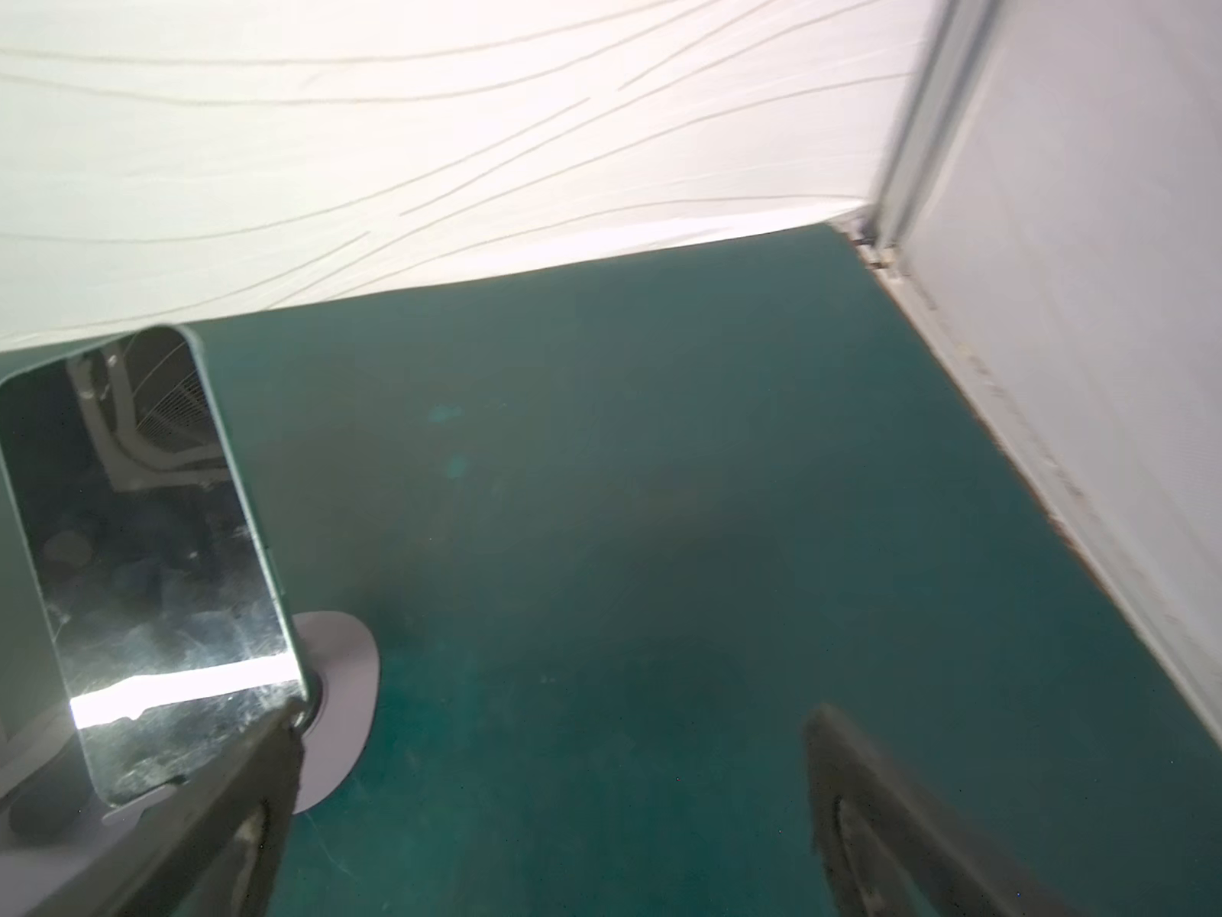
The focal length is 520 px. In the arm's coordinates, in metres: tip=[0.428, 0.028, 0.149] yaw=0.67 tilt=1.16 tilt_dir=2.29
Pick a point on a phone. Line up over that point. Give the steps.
Phone: pixel (147, 552)
Where the gripper would land: (587, 821)
Offset right in the picture: about -0.143 m
Offset up in the picture: about 0.066 m
Picture right, in the arm's axes = (cos(yaw), sin(yaw)) = (cos(0.67), sin(0.67)) = (0.784, 0.621)
Picture up, in the arm's axes = (-sin(yaw), cos(yaw)) = (-0.621, 0.784)
Move = offset right * picture right + offset up * picture up = -0.143 * (0.784, 0.621) + 0.066 * (-0.621, 0.784) = (-0.153, -0.037) m
Target = tip + move = (0.428, 0.028) + (-0.153, -0.037) = (0.275, -0.009) m
Length of the move = sqrt((-0.153)^2 + (-0.037)^2) = 0.157 m
Lined up before moving (within 0.02 m)? 0.157 >= 0.02, so no
